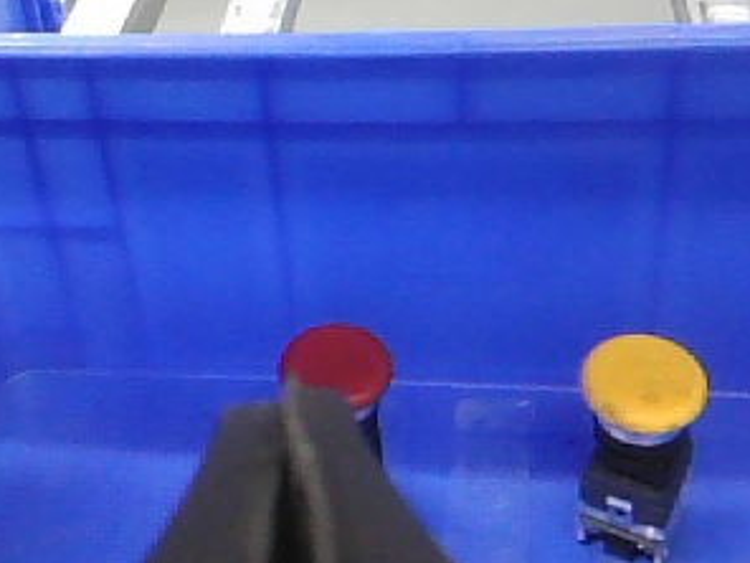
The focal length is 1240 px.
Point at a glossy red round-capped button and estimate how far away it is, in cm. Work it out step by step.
Location: (345, 358)
Edge pixels: (290, 342), (389, 380)
Apparent size = sqrt((389 - 290)^2 + (380 - 342)^2) = 106 px
True size: about 3.7 cm
Depth = focal length * true size / apparent size = 1240 * 3.7 / 106 = 43.3 cm
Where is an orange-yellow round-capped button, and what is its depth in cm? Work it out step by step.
Location: (642, 381)
Edge pixels: (584, 385), (708, 385)
Apparent size = 708 - 584 = 124 px
True size: about 3.8 cm
Depth = focal length * true size / apparent size = 1240 * 3.8 / 124 = 38.0 cm
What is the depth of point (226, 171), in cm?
46.3
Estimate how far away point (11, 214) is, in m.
0.492
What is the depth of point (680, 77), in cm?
41.4
